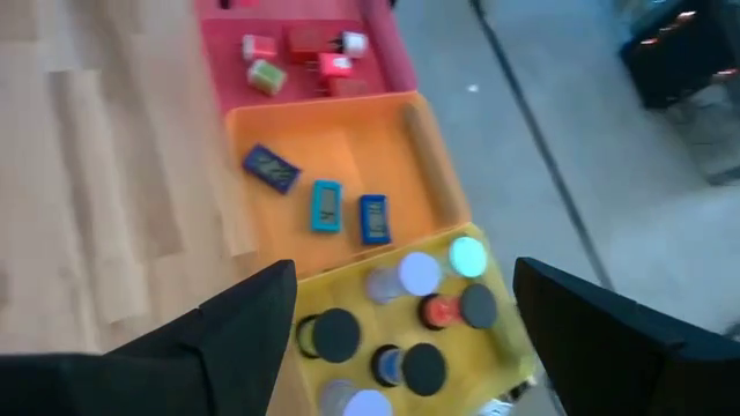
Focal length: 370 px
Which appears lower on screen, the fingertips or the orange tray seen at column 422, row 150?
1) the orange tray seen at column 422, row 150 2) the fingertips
2

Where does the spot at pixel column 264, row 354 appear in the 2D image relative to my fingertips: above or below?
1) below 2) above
1

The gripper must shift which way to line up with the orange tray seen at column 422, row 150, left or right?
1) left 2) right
2

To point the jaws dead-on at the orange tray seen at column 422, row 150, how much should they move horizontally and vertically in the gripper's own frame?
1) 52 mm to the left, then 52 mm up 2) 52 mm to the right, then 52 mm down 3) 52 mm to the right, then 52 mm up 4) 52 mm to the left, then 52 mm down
2

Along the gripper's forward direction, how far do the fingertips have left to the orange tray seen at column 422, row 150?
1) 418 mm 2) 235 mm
1

